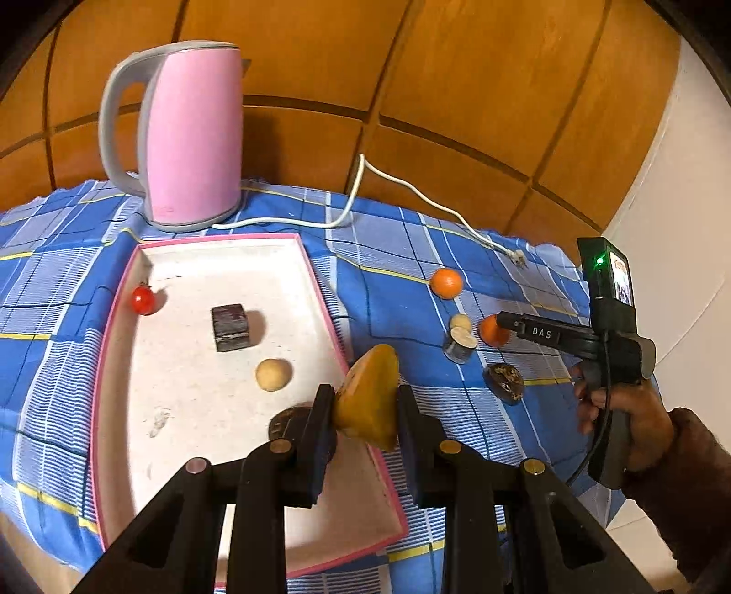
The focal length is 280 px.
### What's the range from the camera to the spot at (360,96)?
35.6 cm.

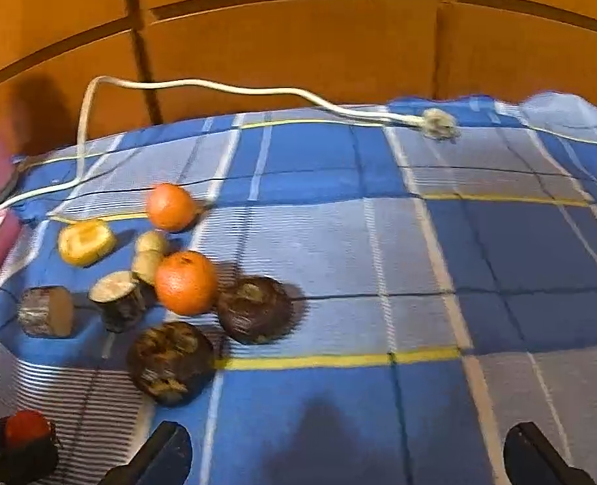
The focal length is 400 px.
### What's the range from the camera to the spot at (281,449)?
16.4 cm.

